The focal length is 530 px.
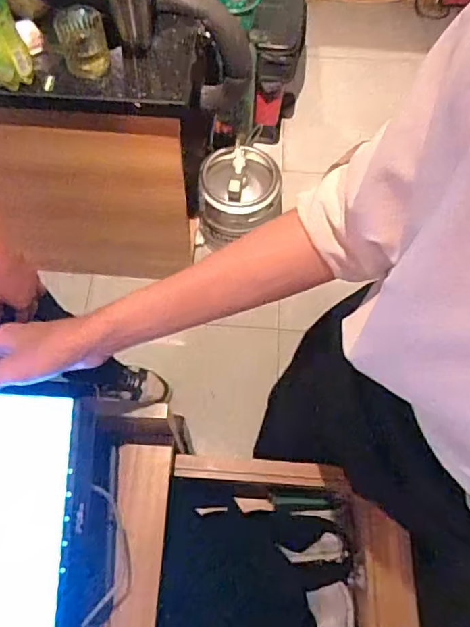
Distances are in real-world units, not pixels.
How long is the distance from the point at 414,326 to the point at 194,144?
1.24m

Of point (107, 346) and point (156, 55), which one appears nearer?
point (107, 346)

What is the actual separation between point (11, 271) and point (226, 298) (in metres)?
0.47

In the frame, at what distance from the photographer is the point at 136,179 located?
1.18 meters

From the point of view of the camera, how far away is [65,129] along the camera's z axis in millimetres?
1010

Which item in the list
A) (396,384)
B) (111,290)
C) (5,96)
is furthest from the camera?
(111,290)

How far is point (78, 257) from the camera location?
4.923ft

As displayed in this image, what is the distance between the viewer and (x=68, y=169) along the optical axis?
1.15 metres

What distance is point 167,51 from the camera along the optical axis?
3.196 ft

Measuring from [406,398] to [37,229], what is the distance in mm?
1226

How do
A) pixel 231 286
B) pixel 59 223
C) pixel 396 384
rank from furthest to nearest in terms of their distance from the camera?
pixel 59 223, pixel 231 286, pixel 396 384

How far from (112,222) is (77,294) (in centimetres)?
39.2

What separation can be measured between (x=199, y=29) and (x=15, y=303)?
0.64m

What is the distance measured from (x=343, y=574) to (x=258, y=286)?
1.590ft

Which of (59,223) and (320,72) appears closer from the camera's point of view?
(59,223)

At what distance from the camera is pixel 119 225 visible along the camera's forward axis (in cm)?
137.4

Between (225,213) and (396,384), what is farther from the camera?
(225,213)

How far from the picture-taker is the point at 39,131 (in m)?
1.02

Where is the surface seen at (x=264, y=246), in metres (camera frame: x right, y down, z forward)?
(0.026, -0.060, 0.465)

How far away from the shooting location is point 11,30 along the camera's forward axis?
800mm

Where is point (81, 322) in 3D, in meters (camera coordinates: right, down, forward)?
(-0.135, 0.006, 0.468)

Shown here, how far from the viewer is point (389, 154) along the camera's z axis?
34.1cm

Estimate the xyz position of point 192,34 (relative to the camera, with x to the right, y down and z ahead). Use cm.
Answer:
(-8.4, -55.9, 99.8)
